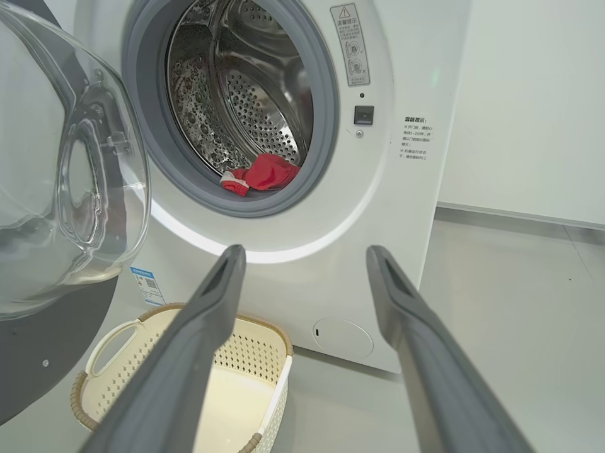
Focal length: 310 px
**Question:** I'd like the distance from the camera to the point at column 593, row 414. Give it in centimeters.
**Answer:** 49.0cm

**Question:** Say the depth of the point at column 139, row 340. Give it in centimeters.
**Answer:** 49.7cm

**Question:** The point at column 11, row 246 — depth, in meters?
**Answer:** 0.202m

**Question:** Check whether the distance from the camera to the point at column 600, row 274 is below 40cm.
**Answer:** Nope

